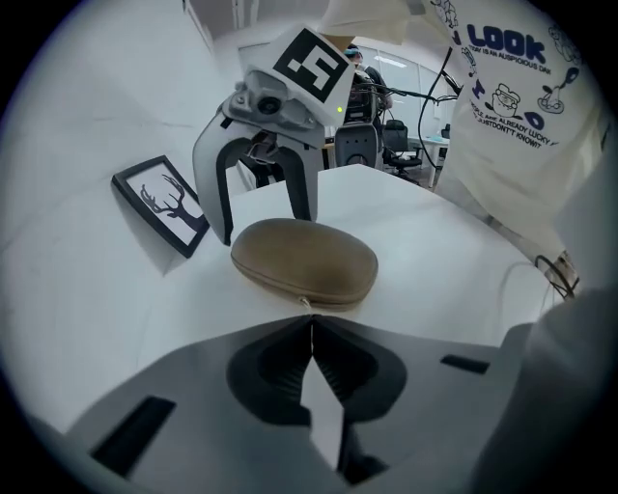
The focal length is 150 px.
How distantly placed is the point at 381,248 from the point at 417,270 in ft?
0.18

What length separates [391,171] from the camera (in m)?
2.06

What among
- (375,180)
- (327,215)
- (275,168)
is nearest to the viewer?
(327,215)

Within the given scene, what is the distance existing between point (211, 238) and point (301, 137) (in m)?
0.26

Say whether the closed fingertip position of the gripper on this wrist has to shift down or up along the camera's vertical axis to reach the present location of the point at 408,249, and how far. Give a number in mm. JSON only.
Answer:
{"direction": "up", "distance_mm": 51}

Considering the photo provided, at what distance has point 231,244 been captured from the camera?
0.808 feet

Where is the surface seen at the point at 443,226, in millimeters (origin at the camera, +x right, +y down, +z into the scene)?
(235, -37, 202)

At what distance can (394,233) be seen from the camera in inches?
8.19

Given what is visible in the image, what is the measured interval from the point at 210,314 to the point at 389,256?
23.8 centimetres

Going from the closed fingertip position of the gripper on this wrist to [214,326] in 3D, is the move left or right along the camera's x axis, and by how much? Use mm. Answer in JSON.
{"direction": "left", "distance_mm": 116}

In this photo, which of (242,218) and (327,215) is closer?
(327,215)

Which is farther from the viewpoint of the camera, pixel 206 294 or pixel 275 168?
pixel 275 168

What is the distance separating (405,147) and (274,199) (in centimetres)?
252.4

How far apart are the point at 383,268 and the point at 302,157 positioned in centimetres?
15.8

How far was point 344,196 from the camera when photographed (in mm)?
319

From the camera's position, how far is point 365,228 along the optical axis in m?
0.23

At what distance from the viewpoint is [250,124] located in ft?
0.33

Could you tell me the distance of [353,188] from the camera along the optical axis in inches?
13.56

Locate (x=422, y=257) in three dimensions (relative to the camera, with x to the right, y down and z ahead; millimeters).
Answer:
(151, 13, 166)

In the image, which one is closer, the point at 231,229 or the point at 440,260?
the point at 231,229

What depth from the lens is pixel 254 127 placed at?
10.3 cm

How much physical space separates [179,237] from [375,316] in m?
0.34

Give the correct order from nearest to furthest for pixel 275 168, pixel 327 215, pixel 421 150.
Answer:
pixel 327 215
pixel 275 168
pixel 421 150

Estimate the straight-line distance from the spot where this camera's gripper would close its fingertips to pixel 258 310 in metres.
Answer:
0.08

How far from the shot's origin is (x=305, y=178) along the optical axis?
0.15 m

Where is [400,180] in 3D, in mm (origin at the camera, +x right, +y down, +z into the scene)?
(255, -188, 351)

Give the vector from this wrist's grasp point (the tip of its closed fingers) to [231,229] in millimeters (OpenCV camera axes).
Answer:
(-83, -71, 19)
